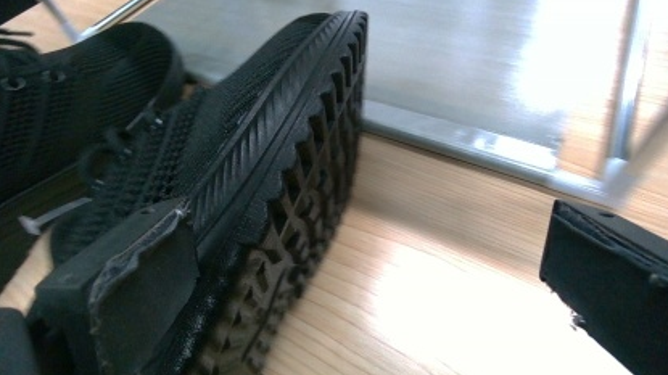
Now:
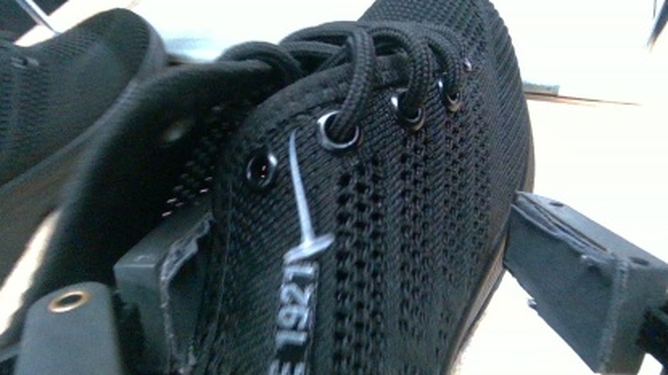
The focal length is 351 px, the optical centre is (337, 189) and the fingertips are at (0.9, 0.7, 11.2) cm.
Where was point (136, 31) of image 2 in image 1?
[160, 50]
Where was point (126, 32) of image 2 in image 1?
[151, 51]
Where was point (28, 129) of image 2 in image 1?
[48, 142]
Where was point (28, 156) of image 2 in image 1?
[44, 167]
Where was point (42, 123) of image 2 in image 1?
[63, 136]
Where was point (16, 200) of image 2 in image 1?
[19, 212]
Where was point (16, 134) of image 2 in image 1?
[37, 146]
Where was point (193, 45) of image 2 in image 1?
[211, 65]
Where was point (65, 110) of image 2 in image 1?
[86, 124]
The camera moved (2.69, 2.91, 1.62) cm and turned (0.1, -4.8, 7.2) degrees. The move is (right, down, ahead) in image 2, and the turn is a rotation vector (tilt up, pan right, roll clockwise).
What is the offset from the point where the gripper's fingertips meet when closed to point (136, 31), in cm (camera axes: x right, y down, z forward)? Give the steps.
Same point in image 1: (160, 50)
Lens distortion: small
Without the rotation = (160, 50) rotated by (-0.1, 4.8, -7.2) degrees = (180, 77)
Parallax in y = 77 - 31 = 46 px
Pixels from centre = 77 - 189 = -112 px
Depth = (focal length * move down - pixels from centre * move ahead) / parallax = (351 * 2.91 - (-112) * 1.62) / 46 = (1021.41 - (-181.44)) / 46 = 1202.85 / 46 = 26.1 cm
Right of the camera: about -15.1 cm
Down from the camera: about -11.9 cm
From the fingertips = (right, down, depth) - fingertips = (-15.1, -11.9, 26.1) - (0.9, 0.7, 11.2) = (-16.0, -12.6, 14.9) cm
Is that point where the fingertips would close? no
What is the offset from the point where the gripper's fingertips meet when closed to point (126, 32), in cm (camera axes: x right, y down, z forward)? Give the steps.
Same point in image 1: (151, 51)
Lens distortion: small
Without the rotation = (151, 51) rotated by (-0.1, 4.8, -7.2) degrees = (172, 79)
Parallax in y = 79 - 32 = 47 px
Pixels from centre = 79 - 189 = -110 px
Depth = (focal length * move down - pixels from centre * move ahead) / parallax = (351 * 2.91 - (-110) * 1.62) / 47 = (1021.41 - (-178.2)) / 47 = 1199.61 / 47 = 25.5 cm
Right of the camera: about -15.5 cm
Down from the camera: about -11.5 cm
From the fingertips = (right, down, depth) - fingertips = (-15.5, -11.5, 25.5) - (0.9, 0.7, 11.2) = (-16.4, -12.2, 14.3) cm
Is that point where the fingertips would close? no
